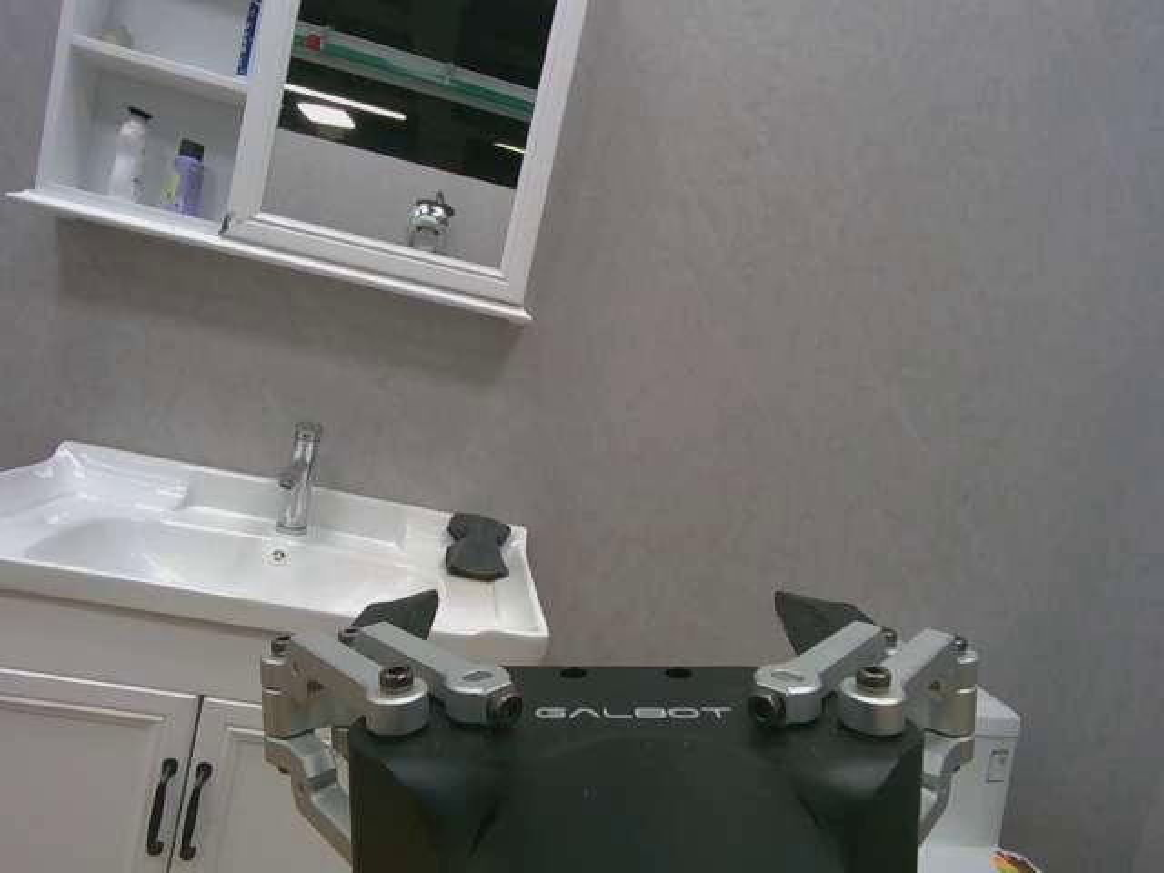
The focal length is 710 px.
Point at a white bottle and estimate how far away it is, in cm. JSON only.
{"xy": [128, 171], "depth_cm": 108.2}
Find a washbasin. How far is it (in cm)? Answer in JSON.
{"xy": [102, 526], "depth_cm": 102.9}
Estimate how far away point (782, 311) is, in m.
1.32
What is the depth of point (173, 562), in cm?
107.1
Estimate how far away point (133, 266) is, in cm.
115.8
